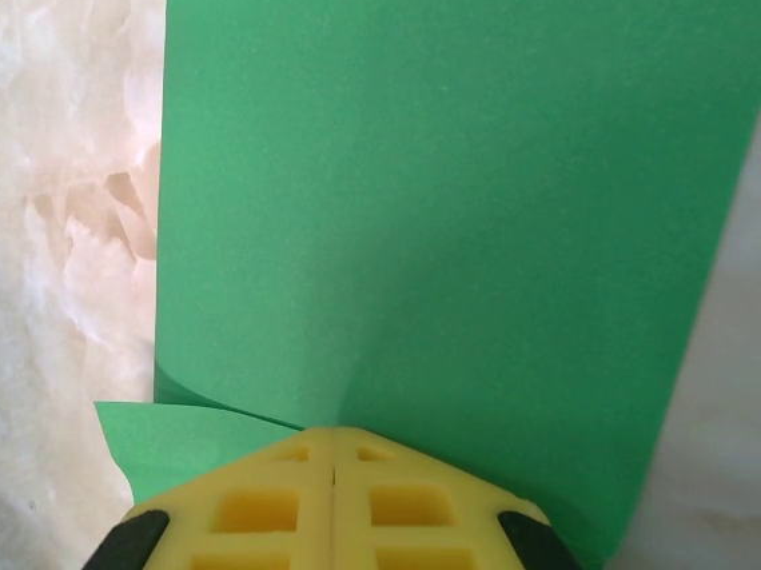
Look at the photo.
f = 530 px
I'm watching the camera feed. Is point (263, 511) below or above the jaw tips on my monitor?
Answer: Point (263, 511) appears below the jaw tips in the picture.
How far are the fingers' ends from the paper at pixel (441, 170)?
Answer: 0.053 m in a straight line.
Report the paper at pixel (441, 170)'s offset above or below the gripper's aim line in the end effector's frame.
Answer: You'd move 0.050 m up.
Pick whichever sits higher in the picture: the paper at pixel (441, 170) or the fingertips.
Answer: In the picture, the paper at pixel (441, 170) appears higher than the fingertips.
